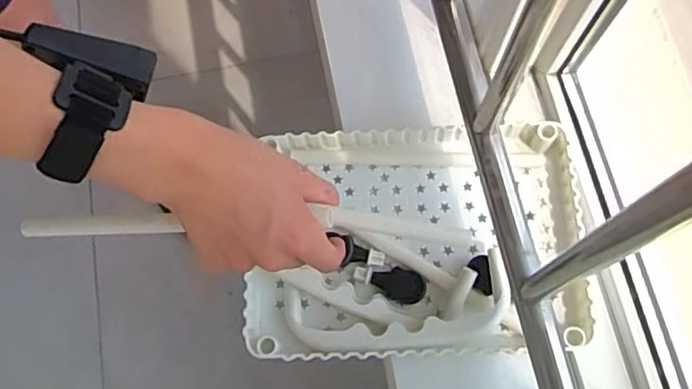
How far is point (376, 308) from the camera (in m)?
0.486
